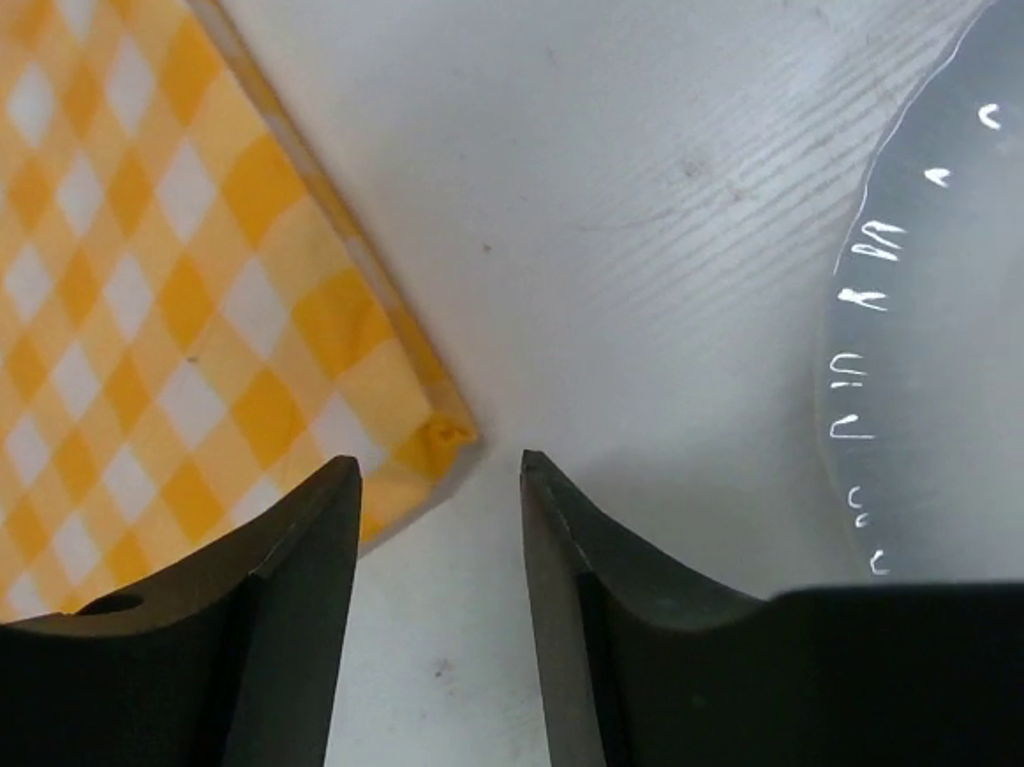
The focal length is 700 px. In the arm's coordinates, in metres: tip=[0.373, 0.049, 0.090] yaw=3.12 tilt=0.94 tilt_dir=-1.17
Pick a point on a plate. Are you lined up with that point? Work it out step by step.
Plate: pixel (920, 385)
Going straight down, the gripper lands at: (543, 436)
Offset right in the picture ≈ 0.090 m
Offset up in the picture ≈ 0.015 m
Picture right, in the arm's axes = (cos(yaw), sin(yaw)) = (cos(3.12), sin(3.12)) = (-1.000, 0.022)
Picture up, in the arm's axes = (-sin(yaw), cos(yaw)) = (-0.022, -1.000)
Move = offset right × picture right + offset up × picture up = 0.090 × (-1.000, 0.022) + 0.015 × (-0.022, -1.000) = (-0.090, -0.013) m
Target = tip + move = (0.373, 0.049) + (-0.090, -0.013) = (0.283, 0.036) m
Length of the move = √((-0.090)² + (-0.013)²) = 0.091 m
Lined up (within 0.02 m)? 0.091 ≥ 0.02, so no
